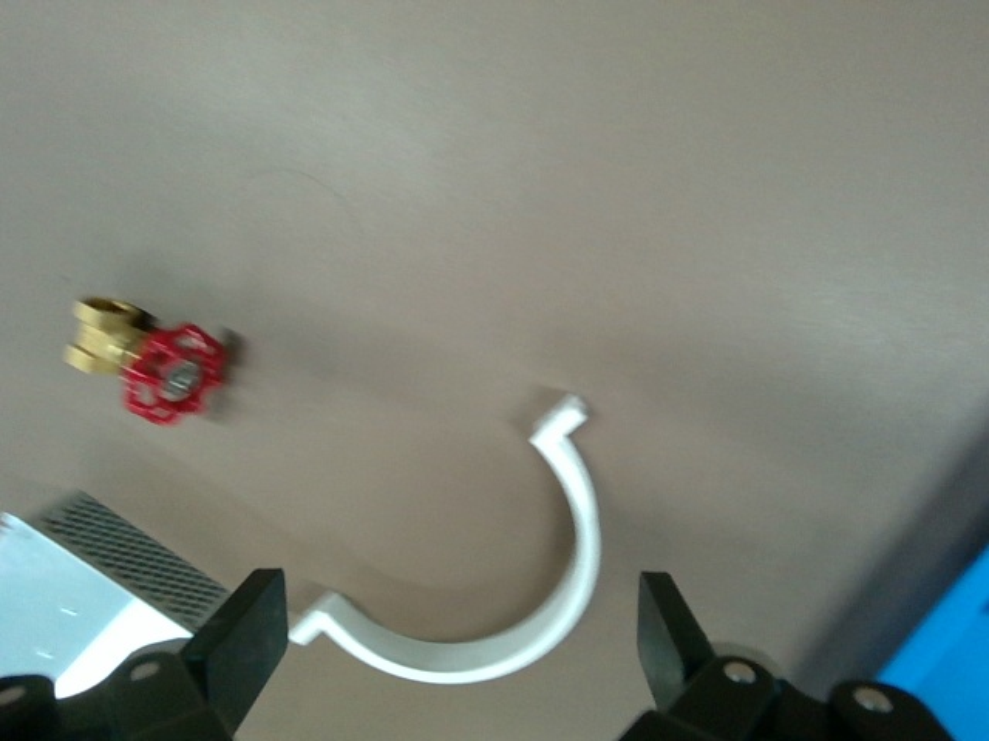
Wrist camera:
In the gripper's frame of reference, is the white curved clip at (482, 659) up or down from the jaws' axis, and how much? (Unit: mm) It's 101 millimeters down in the gripper's frame.
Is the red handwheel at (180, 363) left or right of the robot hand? Left, I think.
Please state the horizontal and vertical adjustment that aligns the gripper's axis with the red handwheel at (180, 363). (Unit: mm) It's 140 millimeters left and 58 millimeters up in the gripper's frame.
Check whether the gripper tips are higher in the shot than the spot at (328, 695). Yes.
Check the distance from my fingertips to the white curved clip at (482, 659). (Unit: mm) Around 175 millimeters, I'd say.
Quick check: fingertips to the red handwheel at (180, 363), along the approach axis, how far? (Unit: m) Roughly 0.120 meters.
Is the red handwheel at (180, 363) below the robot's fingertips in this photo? No.
